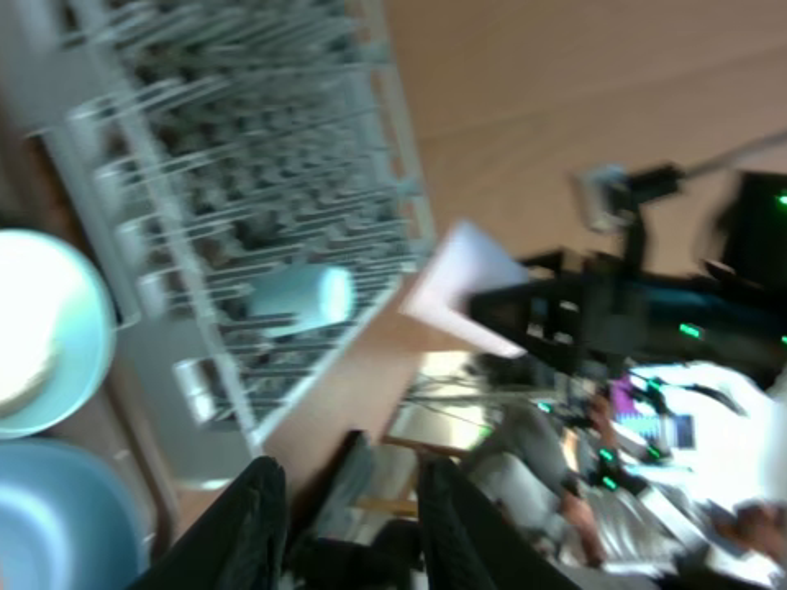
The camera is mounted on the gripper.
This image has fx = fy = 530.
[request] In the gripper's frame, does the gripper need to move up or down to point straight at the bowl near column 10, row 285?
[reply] down
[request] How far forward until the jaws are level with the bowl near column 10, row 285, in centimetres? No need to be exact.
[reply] about 24 centimetres
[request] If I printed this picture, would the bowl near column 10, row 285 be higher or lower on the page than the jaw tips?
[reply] higher
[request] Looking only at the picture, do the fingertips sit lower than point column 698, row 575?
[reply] no
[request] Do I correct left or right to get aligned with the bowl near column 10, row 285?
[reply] left
